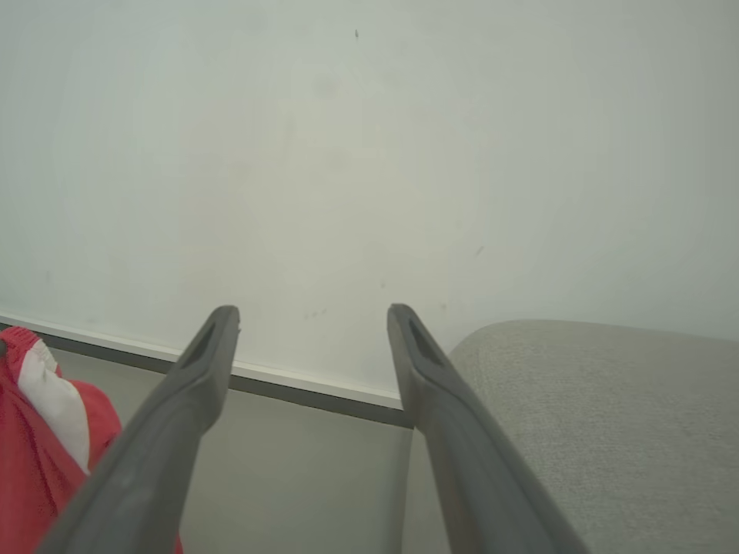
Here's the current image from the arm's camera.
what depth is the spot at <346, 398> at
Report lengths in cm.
Roughly 67 cm from the viewpoint.

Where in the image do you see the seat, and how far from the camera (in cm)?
<643, 430>, 25 cm

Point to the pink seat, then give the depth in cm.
I don't see a pink seat.

